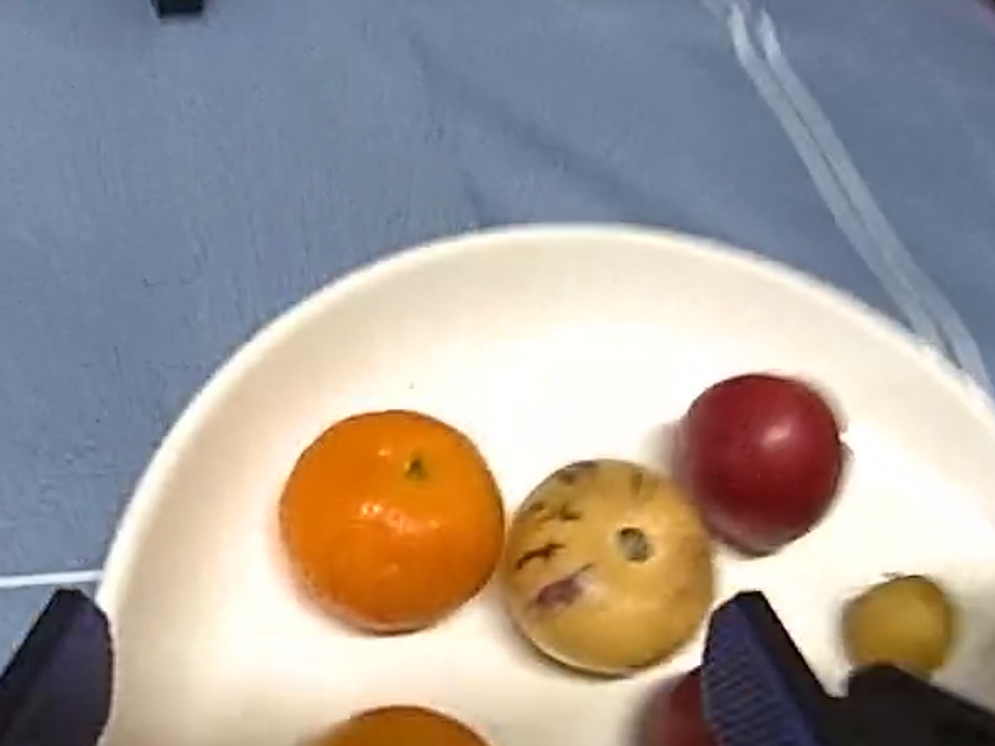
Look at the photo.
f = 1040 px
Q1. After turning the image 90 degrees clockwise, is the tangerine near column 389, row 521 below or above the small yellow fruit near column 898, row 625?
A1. above

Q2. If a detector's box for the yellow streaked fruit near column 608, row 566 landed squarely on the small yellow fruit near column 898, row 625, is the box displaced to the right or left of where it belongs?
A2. right

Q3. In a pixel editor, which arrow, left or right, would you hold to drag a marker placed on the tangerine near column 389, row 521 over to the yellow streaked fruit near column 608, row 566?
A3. right

